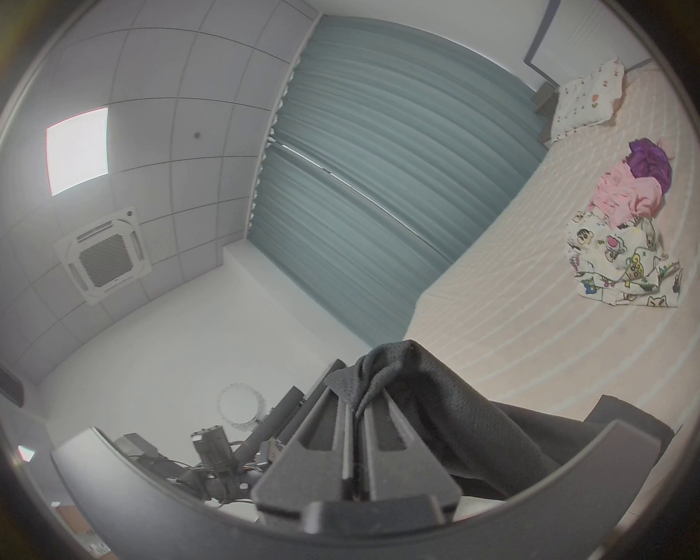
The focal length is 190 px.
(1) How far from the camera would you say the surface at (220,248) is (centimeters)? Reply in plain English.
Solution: From the viewpoint of this photo, the surface at (220,248) is 260.5 cm away.
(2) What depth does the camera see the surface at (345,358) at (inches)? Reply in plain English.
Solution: Along the camera's viewing axis, the surface at (345,358) is 95.5 in out.
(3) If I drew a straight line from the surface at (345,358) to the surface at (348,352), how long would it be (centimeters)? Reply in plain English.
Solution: The 3D distance between the surface at (345,358) and the surface at (348,352) comes to 10.1 cm.
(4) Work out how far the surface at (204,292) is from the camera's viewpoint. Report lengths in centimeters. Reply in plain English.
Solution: From where the picture was taken, the surface at (204,292) is about 239.8 cm away.
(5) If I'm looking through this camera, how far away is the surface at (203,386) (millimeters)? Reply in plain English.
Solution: The surface at (203,386) lies at roughly 1677 mm from the camera.
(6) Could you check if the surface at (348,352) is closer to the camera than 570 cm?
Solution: Yes
